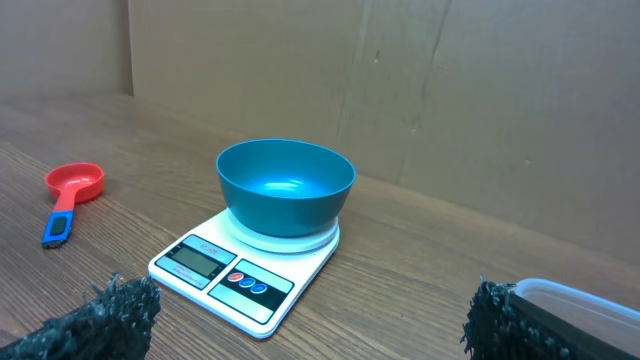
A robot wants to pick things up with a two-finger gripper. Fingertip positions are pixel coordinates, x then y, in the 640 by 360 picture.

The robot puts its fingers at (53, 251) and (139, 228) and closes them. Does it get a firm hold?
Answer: No

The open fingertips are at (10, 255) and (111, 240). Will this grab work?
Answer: No

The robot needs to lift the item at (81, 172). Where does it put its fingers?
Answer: [[49, 211], [88, 205]]

